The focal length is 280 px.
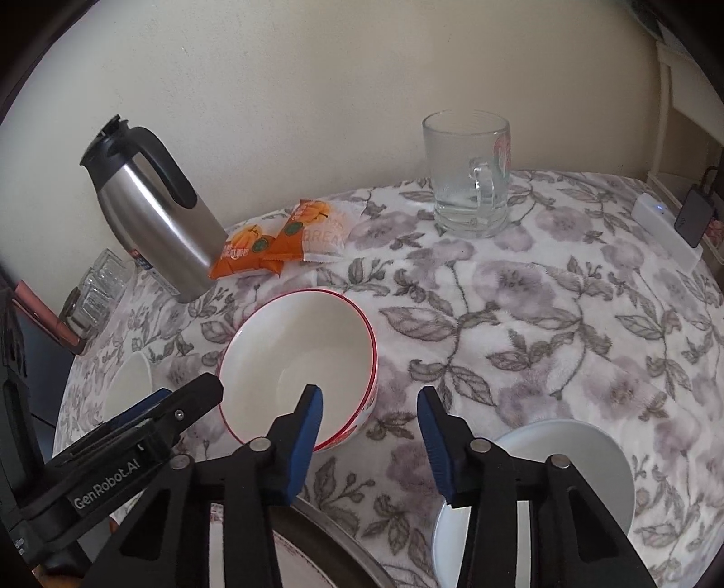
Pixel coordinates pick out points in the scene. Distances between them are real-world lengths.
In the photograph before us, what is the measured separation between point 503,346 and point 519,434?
0.263 feet

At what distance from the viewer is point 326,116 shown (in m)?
0.302

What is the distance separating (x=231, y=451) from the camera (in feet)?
0.671

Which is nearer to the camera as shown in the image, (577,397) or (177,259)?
(577,397)

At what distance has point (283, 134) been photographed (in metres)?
0.322

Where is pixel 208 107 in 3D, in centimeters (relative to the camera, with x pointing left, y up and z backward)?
(23.1, 30.7, -26.6)

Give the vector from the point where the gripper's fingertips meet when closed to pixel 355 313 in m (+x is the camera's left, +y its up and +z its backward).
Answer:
(0.008, 0.040, -0.045)

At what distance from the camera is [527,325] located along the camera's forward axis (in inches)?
7.55

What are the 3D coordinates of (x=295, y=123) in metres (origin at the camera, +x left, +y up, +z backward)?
(0.100, 0.273, -0.308)

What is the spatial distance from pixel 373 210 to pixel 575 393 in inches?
11.54

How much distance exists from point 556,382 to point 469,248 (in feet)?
0.492

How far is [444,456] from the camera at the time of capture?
0.077 metres

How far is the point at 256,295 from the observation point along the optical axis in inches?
11.69

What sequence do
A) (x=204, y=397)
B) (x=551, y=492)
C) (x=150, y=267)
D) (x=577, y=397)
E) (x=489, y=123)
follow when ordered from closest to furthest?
(x=551, y=492), (x=204, y=397), (x=577, y=397), (x=489, y=123), (x=150, y=267)

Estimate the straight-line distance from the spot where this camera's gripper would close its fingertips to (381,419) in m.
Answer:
0.072

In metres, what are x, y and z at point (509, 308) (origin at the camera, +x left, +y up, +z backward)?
(-0.116, 0.008, -0.206)

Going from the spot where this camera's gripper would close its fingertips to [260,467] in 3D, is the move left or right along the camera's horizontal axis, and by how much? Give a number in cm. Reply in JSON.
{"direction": "left", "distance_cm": 3.2}

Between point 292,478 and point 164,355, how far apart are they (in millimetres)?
322

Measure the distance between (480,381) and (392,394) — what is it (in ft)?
0.212

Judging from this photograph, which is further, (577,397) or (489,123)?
(489,123)

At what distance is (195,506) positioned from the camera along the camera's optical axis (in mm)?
54

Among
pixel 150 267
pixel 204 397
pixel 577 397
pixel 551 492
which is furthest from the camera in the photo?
pixel 150 267

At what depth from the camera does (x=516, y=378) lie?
0.175 m

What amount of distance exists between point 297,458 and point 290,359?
166 mm

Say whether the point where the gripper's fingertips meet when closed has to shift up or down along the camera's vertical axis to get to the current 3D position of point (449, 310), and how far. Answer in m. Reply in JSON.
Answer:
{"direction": "up", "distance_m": 0.043}

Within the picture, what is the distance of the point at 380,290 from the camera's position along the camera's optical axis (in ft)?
0.811

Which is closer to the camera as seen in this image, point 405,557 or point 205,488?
point 205,488
